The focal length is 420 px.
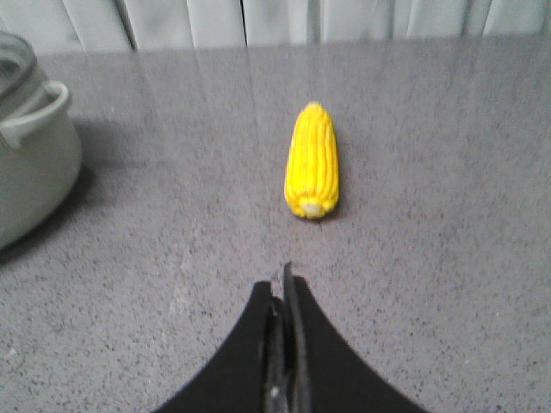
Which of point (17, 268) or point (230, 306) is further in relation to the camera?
point (17, 268)

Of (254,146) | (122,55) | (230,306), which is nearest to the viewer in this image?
(230,306)

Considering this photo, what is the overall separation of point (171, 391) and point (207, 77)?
0.47m

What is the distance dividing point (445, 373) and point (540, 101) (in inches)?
15.59

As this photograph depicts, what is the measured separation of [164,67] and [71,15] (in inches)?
7.15

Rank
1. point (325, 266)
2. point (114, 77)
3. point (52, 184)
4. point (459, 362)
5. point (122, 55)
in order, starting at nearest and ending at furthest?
1. point (459, 362)
2. point (325, 266)
3. point (52, 184)
4. point (114, 77)
5. point (122, 55)

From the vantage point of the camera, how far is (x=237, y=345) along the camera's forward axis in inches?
3.20

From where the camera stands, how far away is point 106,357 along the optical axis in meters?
0.32

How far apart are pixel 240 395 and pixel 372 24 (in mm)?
720

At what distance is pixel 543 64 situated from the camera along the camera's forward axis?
596 millimetres

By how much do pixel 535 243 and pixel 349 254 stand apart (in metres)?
0.16

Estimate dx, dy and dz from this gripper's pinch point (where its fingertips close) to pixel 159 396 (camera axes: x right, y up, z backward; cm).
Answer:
(-8.1, -10.5, -17.7)

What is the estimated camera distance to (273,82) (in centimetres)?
61.7

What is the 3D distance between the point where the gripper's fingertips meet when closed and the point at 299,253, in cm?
26.3

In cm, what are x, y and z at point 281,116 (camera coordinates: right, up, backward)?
(1.2, 10.3, -54.7)

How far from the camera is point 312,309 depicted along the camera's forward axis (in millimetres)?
95

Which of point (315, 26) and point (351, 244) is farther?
point (315, 26)

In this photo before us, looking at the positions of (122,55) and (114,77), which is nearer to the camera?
(114,77)

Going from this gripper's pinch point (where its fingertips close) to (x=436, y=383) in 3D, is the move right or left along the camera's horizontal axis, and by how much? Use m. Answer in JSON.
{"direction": "right", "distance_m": 0.107}

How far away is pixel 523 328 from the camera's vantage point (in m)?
0.31

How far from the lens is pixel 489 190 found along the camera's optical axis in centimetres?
41.9

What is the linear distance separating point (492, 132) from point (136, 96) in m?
0.47

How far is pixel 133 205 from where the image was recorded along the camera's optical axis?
44.0cm

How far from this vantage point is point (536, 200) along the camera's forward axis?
0.40 metres

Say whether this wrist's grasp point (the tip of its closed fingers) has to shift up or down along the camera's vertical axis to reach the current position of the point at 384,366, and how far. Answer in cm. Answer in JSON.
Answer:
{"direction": "down", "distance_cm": 8.7}

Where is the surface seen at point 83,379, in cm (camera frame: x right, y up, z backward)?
(-13.5, -13.1, -30.7)

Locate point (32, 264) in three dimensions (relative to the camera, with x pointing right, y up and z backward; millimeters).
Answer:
(-219, -62, -389)
